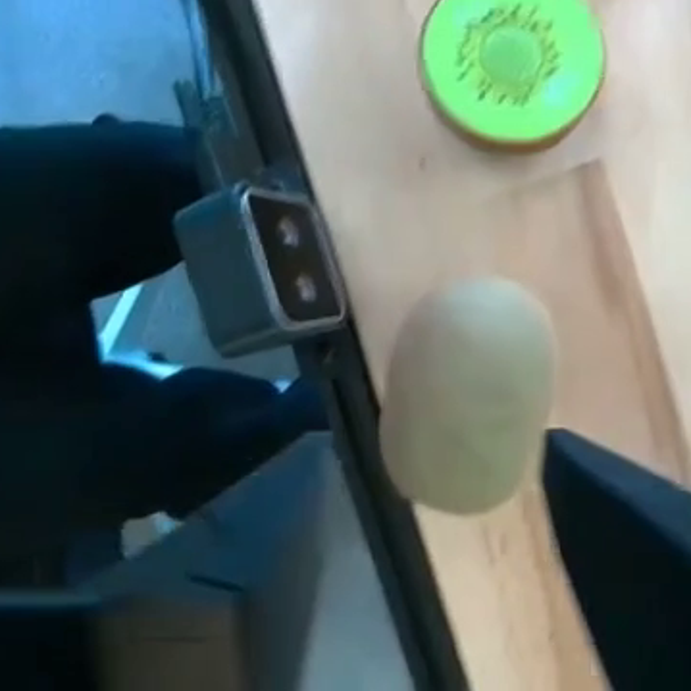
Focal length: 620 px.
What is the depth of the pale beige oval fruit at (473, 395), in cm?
17.1
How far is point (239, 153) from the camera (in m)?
0.20
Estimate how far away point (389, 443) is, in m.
0.17
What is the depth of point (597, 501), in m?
0.09
